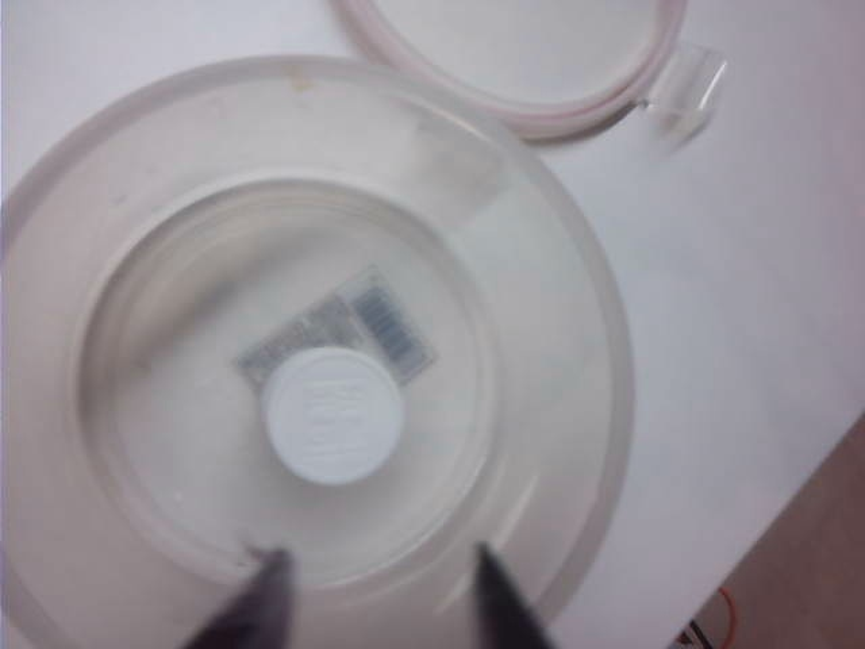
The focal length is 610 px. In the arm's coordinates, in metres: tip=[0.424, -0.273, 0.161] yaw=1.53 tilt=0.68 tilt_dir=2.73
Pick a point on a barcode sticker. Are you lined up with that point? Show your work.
Barcode sticker: pixel (366, 331)
Spot straight below the gripper: (315, 478)
Offset right in the picture ≈ 0.014 m
Offset up in the picture ≈ 0.050 m
Picture right, in the arm's axes = (cos(yaw), sin(yaw)) = (cos(1.53), sin(1.53)) = (0.041, 0.999)
Picture up, in the arm's axes = (-sin(yaw), cos(yaw)) = (-0.999, 0.041)
Move = offset right × picture right + offset up × picture up = 0.014 × (0.041, 0.999) + 0.050 × (-0.999, 0.041) = (-0.049, 0.016) m
Target = tip + move = (0.424, -0.273) + (-0.049, 0.016) = (0.375, -0.257) m
Distance to move = √((-0.049)² + 0.016²) = 0.052 m
Lined up (within 0.02 m)? 0.052 ≥ 0.02, so no
